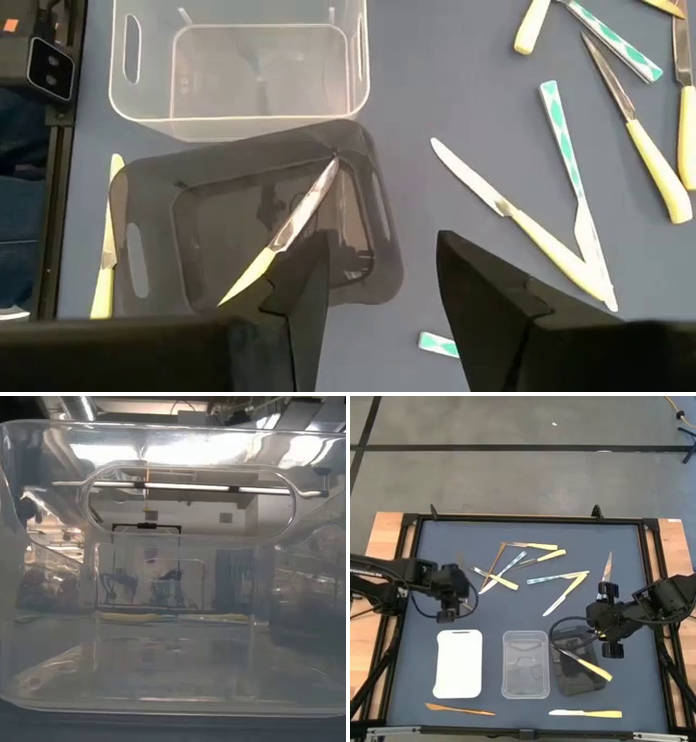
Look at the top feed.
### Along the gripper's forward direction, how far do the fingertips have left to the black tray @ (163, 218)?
20.3 cm

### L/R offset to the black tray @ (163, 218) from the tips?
left 18.0 cm

